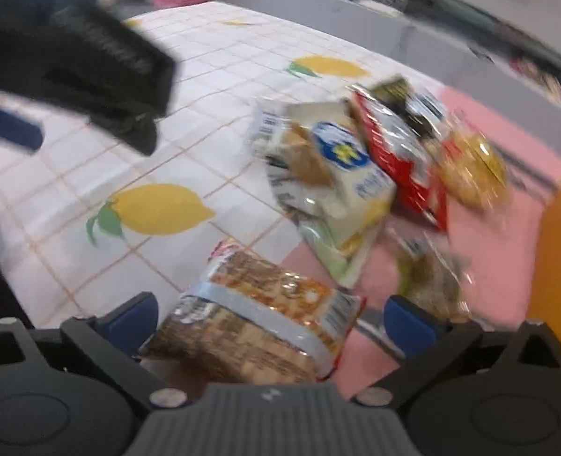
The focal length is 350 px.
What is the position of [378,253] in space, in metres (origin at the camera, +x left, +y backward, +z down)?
(-0.065, -0.227, 0.017)

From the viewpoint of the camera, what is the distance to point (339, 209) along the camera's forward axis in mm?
199

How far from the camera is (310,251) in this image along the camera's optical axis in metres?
0.219

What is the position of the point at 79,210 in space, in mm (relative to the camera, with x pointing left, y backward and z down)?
(137, -211, -11)

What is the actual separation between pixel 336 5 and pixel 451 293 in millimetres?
1610

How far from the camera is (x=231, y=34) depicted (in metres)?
0.474

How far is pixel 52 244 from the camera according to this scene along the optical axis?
190 millimetres

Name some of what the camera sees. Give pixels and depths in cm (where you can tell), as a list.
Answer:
- brown-and-orange cracker pack (258,327)
- pink mat (505,242): 25.6 cm

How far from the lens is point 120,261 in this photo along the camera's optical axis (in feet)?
0.632

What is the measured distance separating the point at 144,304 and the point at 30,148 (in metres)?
0.130

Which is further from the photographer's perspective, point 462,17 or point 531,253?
point 462,17

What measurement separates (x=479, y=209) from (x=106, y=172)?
313 mm

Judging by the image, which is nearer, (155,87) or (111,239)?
(155,87)

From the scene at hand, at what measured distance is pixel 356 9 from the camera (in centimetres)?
133.2

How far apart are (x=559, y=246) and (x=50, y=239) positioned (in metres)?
0.358

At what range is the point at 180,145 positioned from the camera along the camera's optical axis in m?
0.272

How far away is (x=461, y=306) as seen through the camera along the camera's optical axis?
168 mm

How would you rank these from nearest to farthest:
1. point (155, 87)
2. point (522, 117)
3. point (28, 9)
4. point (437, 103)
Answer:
point (28, 9)
point (155, 87)
point (437, 103)
point (522, 117)
